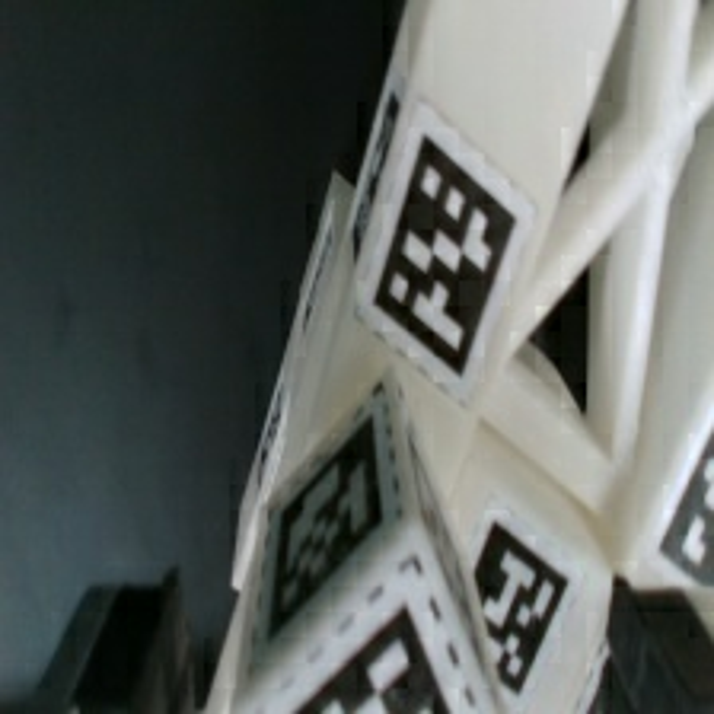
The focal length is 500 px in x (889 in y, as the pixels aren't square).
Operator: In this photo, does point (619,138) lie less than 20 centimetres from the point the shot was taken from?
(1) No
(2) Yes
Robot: (2)
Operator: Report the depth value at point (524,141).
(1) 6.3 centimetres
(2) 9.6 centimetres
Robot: (2)
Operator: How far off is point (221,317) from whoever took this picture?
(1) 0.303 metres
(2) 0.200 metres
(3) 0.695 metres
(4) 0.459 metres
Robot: (2)
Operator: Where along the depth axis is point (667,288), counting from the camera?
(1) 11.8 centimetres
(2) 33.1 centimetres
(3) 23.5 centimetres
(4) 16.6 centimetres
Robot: (1)
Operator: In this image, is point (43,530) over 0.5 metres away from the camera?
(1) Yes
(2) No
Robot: (2)
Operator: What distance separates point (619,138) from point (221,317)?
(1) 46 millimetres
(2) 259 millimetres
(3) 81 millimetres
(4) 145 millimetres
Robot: (4)
